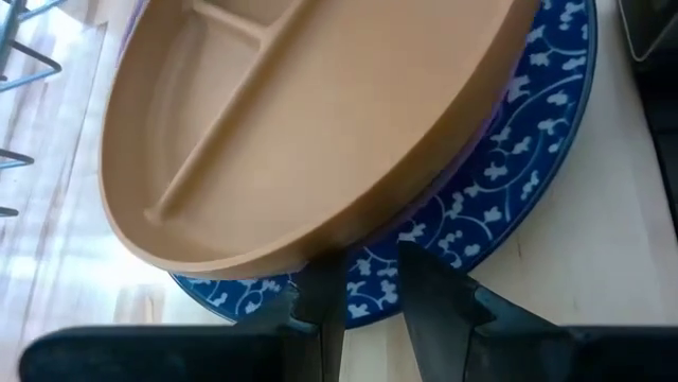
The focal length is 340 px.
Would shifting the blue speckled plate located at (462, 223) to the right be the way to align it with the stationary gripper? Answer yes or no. No
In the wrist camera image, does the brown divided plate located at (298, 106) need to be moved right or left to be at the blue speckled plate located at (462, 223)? right
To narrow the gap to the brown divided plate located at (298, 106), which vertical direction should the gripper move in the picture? up
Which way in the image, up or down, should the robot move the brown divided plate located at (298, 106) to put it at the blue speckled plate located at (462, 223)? down
